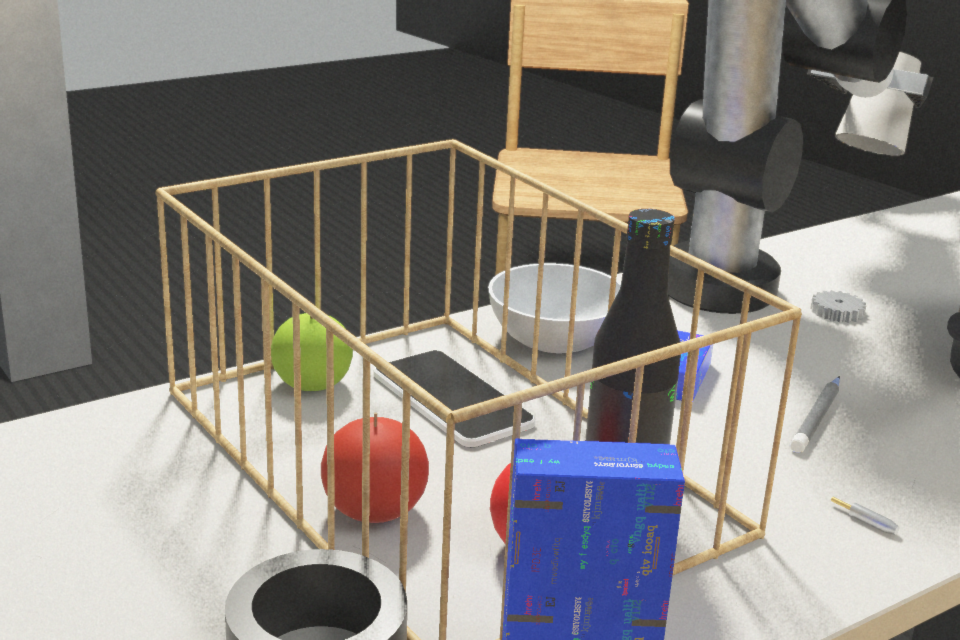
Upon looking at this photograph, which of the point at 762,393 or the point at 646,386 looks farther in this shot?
the point at 762,393

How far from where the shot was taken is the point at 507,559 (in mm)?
754

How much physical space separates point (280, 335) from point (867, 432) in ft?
1.617

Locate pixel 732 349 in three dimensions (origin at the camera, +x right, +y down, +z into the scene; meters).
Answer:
(0.235, 0.027, 1.196)

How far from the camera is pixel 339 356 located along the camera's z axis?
1062 millimetres

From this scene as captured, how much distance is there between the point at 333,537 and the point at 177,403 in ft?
0.845

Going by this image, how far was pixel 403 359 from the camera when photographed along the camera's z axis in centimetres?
113.1

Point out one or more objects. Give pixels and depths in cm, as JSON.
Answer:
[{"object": "bowl", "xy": [553, 305], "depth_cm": 123.4}, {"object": "gear", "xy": [838, 306], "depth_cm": 126.7}]

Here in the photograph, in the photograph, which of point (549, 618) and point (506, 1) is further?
point (506, 1)

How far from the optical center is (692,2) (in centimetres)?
498.2

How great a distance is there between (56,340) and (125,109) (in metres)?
2.194

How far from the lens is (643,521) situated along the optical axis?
2.297 feet

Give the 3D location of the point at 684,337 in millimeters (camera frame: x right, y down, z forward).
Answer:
(183, 16, 1152)

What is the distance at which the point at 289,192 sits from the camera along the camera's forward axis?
4.213 metres

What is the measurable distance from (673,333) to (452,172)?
0.355 m

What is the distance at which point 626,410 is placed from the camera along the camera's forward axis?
87.4cm

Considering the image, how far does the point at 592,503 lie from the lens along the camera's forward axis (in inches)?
27.37

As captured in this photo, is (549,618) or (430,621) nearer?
(549,618)
